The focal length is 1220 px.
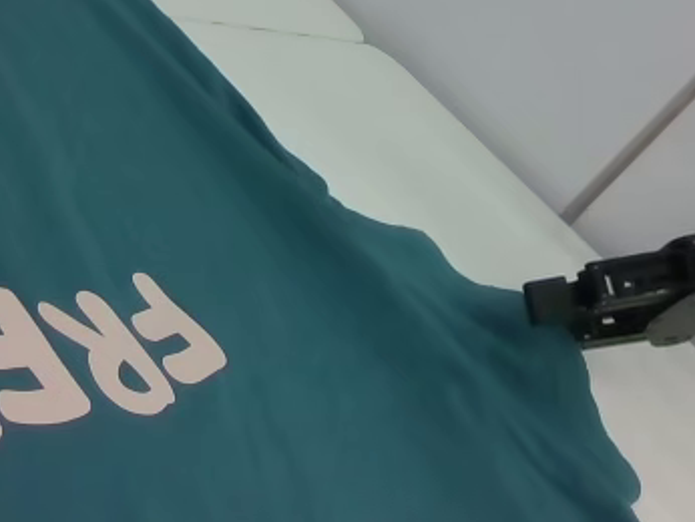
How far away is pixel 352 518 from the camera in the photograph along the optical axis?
42.1 centimetres

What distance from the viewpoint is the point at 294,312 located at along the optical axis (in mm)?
501

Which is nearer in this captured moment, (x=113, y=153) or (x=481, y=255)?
(x=113, y=153)

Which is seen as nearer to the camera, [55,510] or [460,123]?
[55,510]

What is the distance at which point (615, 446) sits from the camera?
1.994 ft

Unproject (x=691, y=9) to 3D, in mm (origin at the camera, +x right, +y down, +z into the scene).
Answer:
(224, -166, 827)

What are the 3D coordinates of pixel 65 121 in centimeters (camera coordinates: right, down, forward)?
(-11.5, -5.7, 49.2)

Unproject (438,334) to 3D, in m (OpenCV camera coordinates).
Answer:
(0.039, 0.032, 0.540)

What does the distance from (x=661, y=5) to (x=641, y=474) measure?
0.36m

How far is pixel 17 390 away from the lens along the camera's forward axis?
35.4cm

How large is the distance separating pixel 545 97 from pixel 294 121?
0.885ft

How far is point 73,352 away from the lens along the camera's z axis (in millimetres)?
384

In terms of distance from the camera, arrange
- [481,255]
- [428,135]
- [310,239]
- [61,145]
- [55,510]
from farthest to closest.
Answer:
[428,135] → [481,255] → [310,239] → [61,145] → [55,510]

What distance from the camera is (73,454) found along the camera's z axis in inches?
13.76

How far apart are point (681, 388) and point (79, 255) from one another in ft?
1.47

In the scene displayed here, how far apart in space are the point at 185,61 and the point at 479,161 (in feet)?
0.96

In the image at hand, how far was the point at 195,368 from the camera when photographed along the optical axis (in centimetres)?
42.4

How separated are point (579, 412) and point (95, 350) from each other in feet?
0.91

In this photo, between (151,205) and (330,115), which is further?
(330,115)

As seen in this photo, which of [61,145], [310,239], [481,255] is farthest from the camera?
[481,255]

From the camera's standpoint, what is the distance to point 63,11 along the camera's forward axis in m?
0.57

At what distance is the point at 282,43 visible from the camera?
0.76 meters

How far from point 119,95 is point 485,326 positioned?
0.670ft
